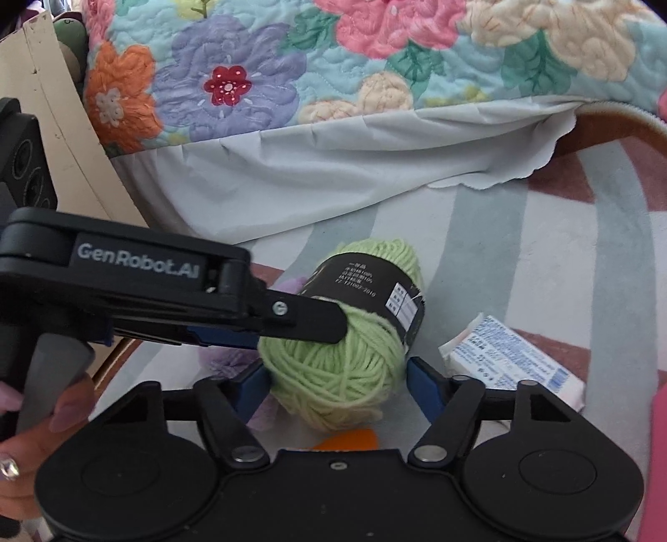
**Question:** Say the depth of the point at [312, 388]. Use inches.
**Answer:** 5.2in

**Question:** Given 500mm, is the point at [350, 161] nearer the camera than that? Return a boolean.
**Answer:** true

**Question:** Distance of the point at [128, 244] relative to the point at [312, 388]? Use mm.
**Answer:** 95mm

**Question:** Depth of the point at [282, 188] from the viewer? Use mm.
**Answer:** 299mm

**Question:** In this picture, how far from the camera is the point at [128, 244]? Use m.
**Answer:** 0.067m

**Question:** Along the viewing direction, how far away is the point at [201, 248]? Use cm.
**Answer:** 7.8cm

